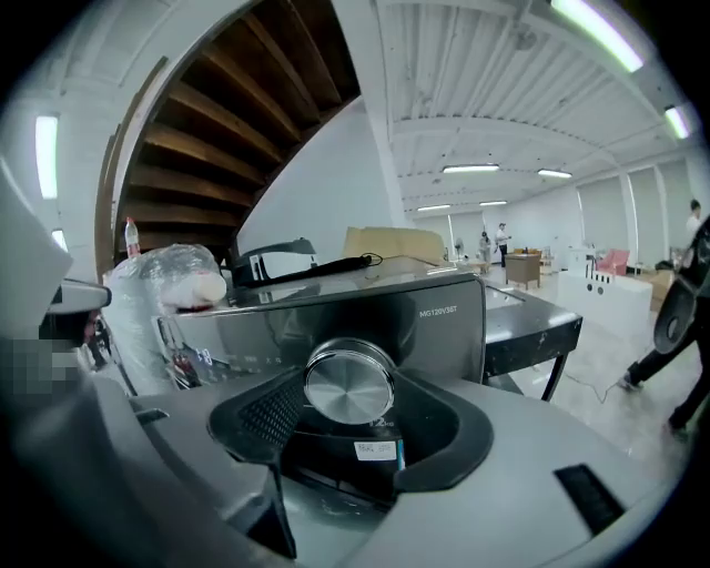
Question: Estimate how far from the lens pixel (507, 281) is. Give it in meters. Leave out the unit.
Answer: 3.172

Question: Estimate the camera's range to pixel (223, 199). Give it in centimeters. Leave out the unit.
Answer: 113.9

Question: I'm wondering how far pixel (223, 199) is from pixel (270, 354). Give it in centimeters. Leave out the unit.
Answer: 166.9

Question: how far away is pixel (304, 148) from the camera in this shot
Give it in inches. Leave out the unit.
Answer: 52.1

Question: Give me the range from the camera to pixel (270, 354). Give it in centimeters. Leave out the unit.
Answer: 11.2

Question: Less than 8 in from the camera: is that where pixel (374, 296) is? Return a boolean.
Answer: true

